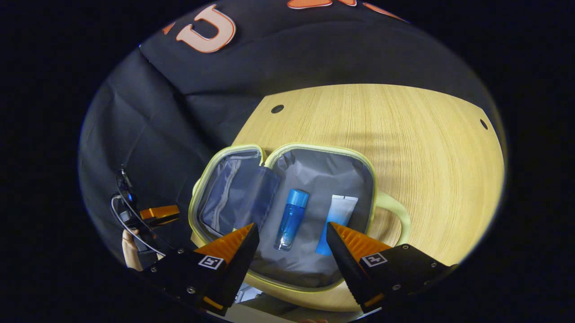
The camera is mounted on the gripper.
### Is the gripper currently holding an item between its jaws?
No, the gripper is not holding any item.

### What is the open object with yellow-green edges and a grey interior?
An open case

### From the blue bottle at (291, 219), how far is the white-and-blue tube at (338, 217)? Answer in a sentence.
I get 8.3 cm.

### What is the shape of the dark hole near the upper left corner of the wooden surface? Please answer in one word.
Round

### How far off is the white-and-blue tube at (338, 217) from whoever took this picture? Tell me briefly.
20.7 cm or so.

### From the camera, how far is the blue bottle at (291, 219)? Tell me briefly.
24.3 cm or so.

